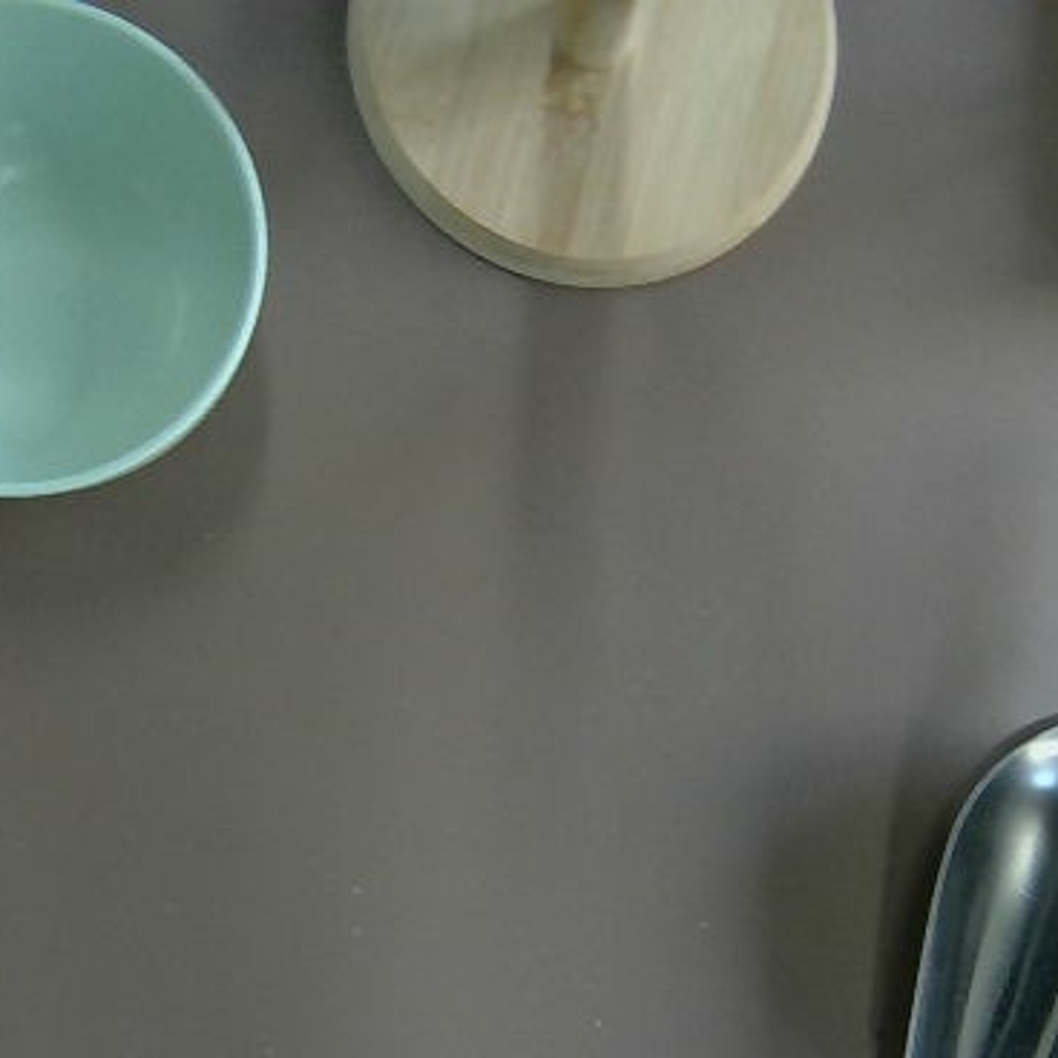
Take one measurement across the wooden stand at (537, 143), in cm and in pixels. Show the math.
Actual size ≈ 13.4 cm
Edges: (378, 143), (815, 143)
Size in pixels = 815 - 378 = 437 px
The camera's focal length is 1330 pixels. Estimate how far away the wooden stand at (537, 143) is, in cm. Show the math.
Depth = focal length × actual size / size in pixels = 1330 × 13.4 / 437 = 40.8 cm
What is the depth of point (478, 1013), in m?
0.400
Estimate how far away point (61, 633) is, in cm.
39.8
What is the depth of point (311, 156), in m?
0.409
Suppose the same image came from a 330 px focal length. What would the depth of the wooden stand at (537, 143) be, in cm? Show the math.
Depth = focal length × actual size / size in pixels = 330 × 13.4 / 437 = 10.1 cm
